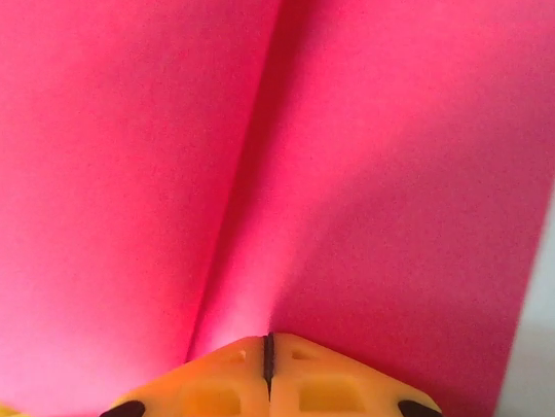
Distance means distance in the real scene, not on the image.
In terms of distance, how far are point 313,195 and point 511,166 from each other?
0.109 ft

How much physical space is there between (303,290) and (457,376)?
0.102 ft

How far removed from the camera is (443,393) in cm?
7.1

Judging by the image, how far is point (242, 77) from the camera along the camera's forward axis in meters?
0.089

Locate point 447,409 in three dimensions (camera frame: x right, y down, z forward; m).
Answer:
(0.030, 0.035, 0.071)

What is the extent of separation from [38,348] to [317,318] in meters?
0.056

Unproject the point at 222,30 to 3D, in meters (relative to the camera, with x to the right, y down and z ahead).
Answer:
(-0.012, -0.038, 0.085)

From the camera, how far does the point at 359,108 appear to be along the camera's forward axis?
0.236ft

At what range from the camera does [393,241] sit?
7.3 centimetres

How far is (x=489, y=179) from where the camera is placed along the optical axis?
6.2cm

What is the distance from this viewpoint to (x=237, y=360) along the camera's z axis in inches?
3.04

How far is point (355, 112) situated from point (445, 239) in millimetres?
26

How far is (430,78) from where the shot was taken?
0.212 feet

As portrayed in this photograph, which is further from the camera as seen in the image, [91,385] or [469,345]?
[91,385]

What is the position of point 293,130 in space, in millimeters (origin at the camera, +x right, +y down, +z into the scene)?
(3, -15, 79)

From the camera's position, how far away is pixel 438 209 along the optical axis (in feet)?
0.221

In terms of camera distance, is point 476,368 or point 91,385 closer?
point 476,368

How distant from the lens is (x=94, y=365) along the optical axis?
87 mm

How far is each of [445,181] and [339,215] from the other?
2.0cm

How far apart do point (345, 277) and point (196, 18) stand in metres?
0.060
